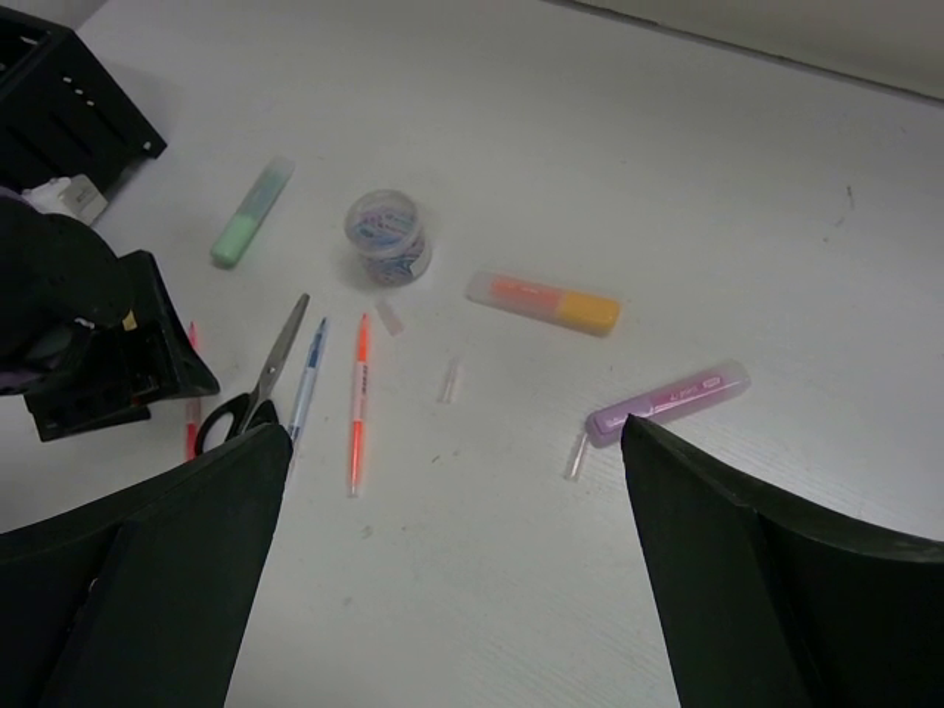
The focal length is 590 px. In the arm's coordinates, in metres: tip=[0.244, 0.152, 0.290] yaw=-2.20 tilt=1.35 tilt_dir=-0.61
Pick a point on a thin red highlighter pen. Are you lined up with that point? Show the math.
Thin red highlighter pen: pixel (359, 404)
Spot straight below the gripper: (515, 568)
Offset right in the picture ≈ -0.112 m
Offset up in the picture ≈ 0.120 m
Picture right, in the arm's axes = (cos(yaw), sin(yaw)) = (cos(-2.20), sin(-2.20)) = (-0.589, -0.808)
Picture up, in the arm's axes = (-sin(yaw), cos(yaw)) = (0.808, -0.589)
Move = offset right × picture right + offset up × picture up = -0.112 × (-0.589, -0.808) + 0.120 × (0.808, -0.589) = (0.163, 0.020) m
Target = tip + move = (0.244, 0.152) + (0.163, 0.020) = (0.407, 0.172) m
Length of the move = √(0.163² + 0.020²) = 0.164 m
Lined up (within 0.02 m)? 0.164 ≥ 0.02, so no
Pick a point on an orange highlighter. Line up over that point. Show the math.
Orange highlighter: pixel (587, 313)
Spot straight below the gripper: (515, 568)
Offset right in the picture ≈ 0.063 m
Offset up in the picture ≈ 0.177 m
Picture right, in the arm's axes = (cos(yaw), sin(yaw)) = (cos(-2.20), sin(-2.20)) = (-0.589, -0.808)
Picture up, in the arm's axes = (-sin(yaw), cos(yaw)) = (0.808, -0.589)
Move = offset right × picture right + offset up × picture up = 0.063 × (-0.589, -0.808) + 0.177 × (0.808, -0.589) = (0.106, -0.155) m
Target = tip + move = (0.244, 0.152) + (0.106, -0.155) = (0.350, -0.003) m
Length of the move = √(0.106² + (-0.155)²) = 0.188 m
Already lined up (within 0.02 m)? 0.188 ≥ 0.02, so no
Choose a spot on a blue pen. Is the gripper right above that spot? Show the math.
Blue pen: pixel (303, 398)
Spot straight below the gripper: (515, 568)
Offset right in the picture ≈ -0.157 m
Offset up in the picture ≈ 0.128 m
Picture right, in the arm's axes = (cos(yaw), sin(yaw)) = (cos(-2.20), sin(-2.20)) = (-0.589, -0.808)
Picture up, in the arm's axes = (-sin(yaw), cos(yaw)) = (0.808, -0.589)
Move = offset right × picture right + offset up × picture up = -0.157 × (-0.589, -0.808) + 0.128 × (0.808, -0.589) = (0.196, 0.051) m
Target = tip + move = (0.244, 0.152) + (0.196, 0.051) = (0.440, 0.203) m
Length of the move = √(0.196² + 0.051²) = 0.203 m
Lined up (within 0.02 m)? 0.203 ≥ 0.02, so no
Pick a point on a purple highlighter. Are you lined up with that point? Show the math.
Purple highlighter: pixel (693, 394)
Spot straight below the gripper: (515, 568)
Offset right in the picture ≈ 0.131 m
Offset up in the picture ≈ 0.110 m
Picture right, in the arm's axes = (cos(yaw), sin(yaw)) = (cos(-2.20), sin(-2.20)) = (-0.589, -0.808)
Picture up, in the arm's axes = (-sin(yaw), cos(yaw)) = (0.808, -0.589)
Move = offset right × picture right + offset up × picture up = 0.131 × (-0.589, -0.808) + 0.110 × (0.808, -0.589) = (0.012, -0.171) m
Target = tip + move = (0.244, 0.152) + (0.012, -0.171) = (0.256, -0.019) m
Length of the move = √(0.012² + (-0.171)²) = 0.171 m
Lined up (within 0.02 m)? 0.171 ≥ 0.02, so no
